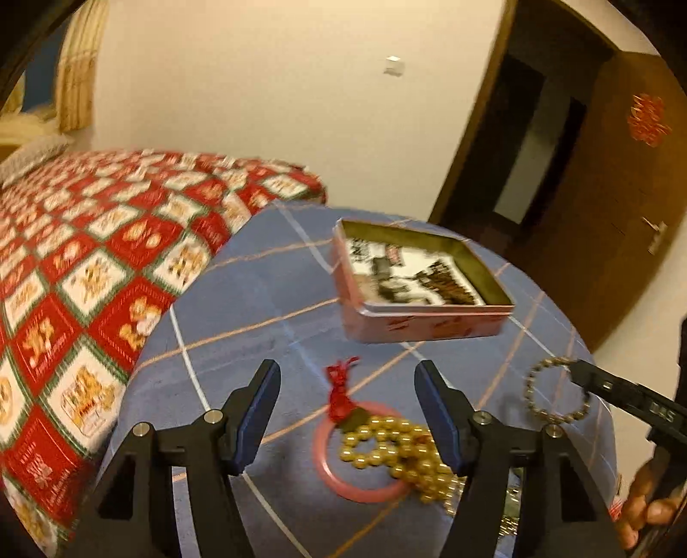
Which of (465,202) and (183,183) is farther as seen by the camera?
(465,202)

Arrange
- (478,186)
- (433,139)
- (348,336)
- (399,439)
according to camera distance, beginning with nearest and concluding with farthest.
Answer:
(399,439) → (348,336) → (433,139) → (478,186)

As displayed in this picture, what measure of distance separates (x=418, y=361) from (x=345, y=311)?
0.085 m

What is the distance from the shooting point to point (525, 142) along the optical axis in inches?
84.41

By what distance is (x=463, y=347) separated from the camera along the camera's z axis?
264mm

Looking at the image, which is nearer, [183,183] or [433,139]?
[183,183]

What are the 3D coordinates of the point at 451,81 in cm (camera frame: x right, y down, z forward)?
(53.4, -108.6, 92.8)

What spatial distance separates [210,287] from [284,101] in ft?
4.647

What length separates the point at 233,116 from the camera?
121.1 centimetres

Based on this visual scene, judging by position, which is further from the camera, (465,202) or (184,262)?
(465,202)

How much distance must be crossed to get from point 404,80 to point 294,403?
57.35 inches

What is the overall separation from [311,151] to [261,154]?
316 millimetres

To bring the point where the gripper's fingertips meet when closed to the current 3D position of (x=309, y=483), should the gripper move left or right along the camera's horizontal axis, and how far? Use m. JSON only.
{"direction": "left", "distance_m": 0.023}

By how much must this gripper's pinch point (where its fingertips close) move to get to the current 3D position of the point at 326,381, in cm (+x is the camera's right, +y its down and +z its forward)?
(-1.5, 3.3, 7.1)

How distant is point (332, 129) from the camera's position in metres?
1.221

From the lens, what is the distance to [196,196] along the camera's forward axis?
14.01 inches

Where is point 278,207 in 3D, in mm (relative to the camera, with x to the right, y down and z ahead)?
(-99, -129, 364)

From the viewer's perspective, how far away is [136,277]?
0.728 ft

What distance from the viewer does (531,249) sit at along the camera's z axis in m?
1.529

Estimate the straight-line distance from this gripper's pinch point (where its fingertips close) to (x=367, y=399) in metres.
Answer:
0.083

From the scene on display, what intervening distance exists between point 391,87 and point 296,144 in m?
0.619

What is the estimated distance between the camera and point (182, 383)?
156mm

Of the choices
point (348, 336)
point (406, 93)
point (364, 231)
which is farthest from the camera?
point (406, 93)

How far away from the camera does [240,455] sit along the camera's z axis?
6.2 cm

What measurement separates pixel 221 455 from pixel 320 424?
0.122 m

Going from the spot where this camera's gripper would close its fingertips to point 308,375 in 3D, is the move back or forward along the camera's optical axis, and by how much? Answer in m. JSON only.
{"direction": "forward", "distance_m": 0.070}

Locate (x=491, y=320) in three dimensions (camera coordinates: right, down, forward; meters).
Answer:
(0.164, 0.028, 0.265)
